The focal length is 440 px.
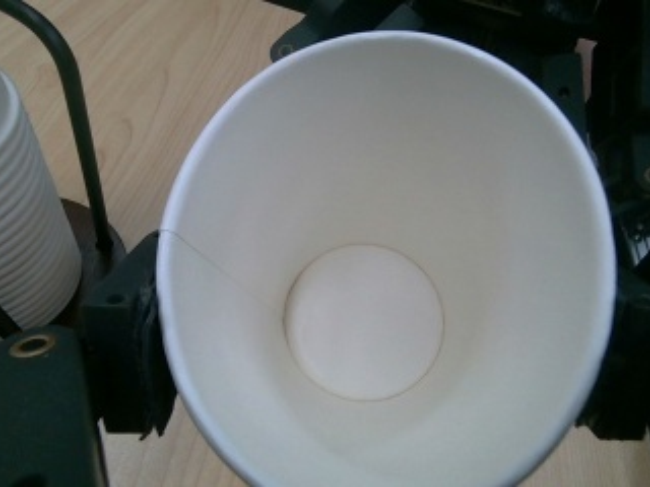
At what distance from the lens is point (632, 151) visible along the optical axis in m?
0.114

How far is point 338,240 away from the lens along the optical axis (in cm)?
11.9

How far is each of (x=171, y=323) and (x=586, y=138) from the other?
11.3 cm

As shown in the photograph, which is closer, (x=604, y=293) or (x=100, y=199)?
(x=604, y=293)

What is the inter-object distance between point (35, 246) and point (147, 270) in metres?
0.122

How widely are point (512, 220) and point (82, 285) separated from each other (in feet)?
0.657

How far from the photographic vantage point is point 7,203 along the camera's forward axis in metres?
0.143

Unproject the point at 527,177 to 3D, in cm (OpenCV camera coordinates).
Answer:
(3.5, -1.2, 7.8)

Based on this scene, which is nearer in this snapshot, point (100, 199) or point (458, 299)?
point (458, 299)

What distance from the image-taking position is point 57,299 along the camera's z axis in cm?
19.3

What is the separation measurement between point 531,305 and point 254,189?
0.056 metres

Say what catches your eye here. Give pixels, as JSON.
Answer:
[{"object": "black wire holder", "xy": [76, 122]}]

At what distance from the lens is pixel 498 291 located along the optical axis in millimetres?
88

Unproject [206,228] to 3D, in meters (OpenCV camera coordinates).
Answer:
(-0.022, -0.003, 0.081)

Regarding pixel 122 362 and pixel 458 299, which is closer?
pixel 122 362

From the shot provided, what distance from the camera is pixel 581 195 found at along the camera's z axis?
6.9 cm

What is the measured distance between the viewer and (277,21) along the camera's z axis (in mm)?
416

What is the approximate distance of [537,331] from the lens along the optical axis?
7.6cm
